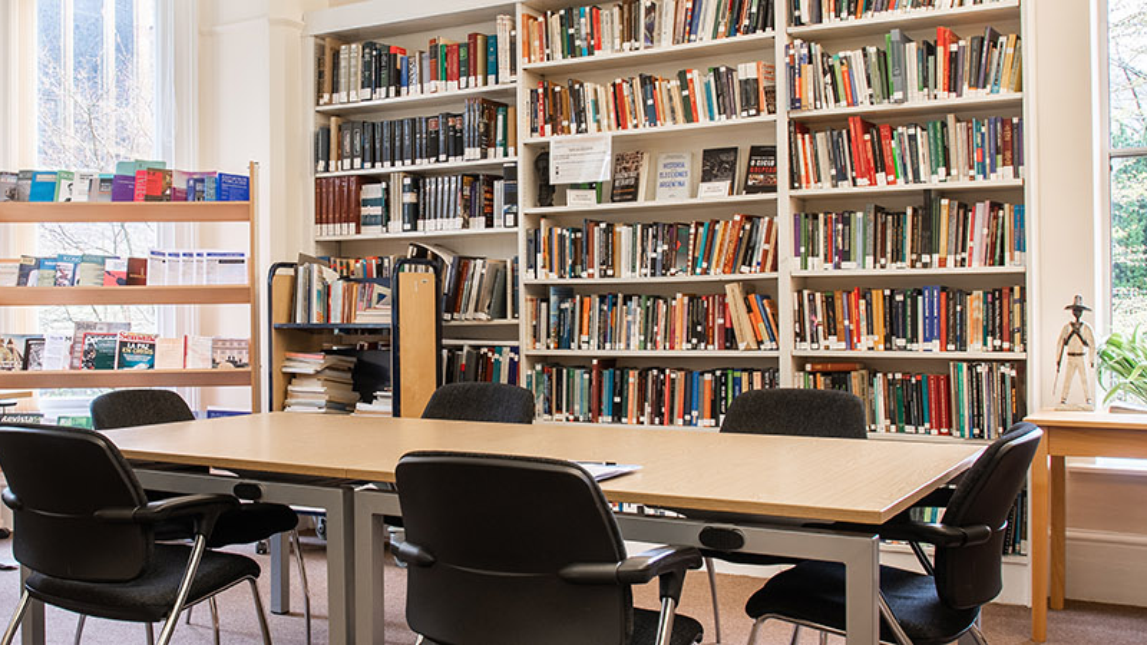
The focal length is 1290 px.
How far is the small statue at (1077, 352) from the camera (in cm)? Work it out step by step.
Opposite edges: (1075, 294), (1074, 410)
Real size ≈ 37.0 cm
Size in pixels = sqrt((1075 - 1074)^2 + (410 - 294)^2) = 116 px
Distance from the camera = focal length * real size / size in pixels = 1290 * 37.0 / 116 = 411.5 cm
